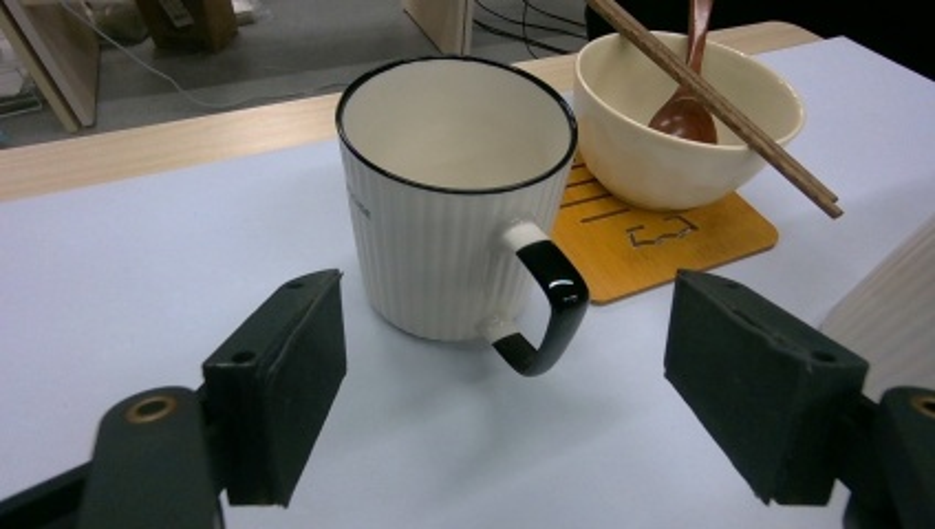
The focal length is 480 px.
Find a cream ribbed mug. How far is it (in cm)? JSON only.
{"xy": [459, 128], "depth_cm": 21.8}
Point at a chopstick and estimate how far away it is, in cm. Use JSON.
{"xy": [627, 27], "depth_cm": 28.1}
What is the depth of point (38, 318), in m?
0.21
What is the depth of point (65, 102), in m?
1.30
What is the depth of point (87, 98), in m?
1.38
